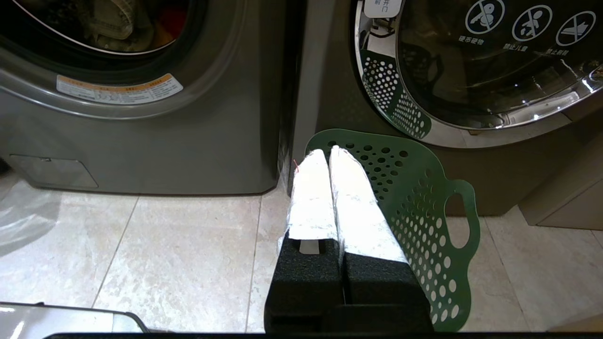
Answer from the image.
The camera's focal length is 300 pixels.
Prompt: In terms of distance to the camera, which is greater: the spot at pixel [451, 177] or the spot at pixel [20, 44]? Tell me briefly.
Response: The spot at pixel [451, 177] lies farther out.

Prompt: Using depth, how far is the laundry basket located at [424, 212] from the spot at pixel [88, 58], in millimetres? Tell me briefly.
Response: The distance is about 750 millimeters.

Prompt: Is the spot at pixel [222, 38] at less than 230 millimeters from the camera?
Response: no

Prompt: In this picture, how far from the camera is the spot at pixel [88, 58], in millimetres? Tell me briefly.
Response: 615 millimeters from the camera.

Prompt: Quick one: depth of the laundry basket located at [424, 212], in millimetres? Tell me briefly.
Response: Roughly 622 millimeters.

